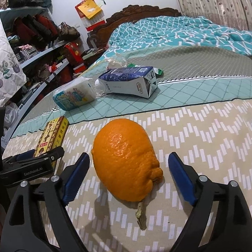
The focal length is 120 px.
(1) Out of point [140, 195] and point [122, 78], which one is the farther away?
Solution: Point [122, 78]
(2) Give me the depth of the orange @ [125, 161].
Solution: 9.4 cm
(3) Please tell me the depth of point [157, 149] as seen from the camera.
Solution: 13.7 cm
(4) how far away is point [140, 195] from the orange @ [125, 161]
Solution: 3.4 cm
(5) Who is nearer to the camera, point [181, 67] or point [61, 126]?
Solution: Point [61, 126]
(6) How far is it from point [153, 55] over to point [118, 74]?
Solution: 25.7 cm
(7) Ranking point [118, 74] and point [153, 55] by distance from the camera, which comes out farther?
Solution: Point [153, 55]
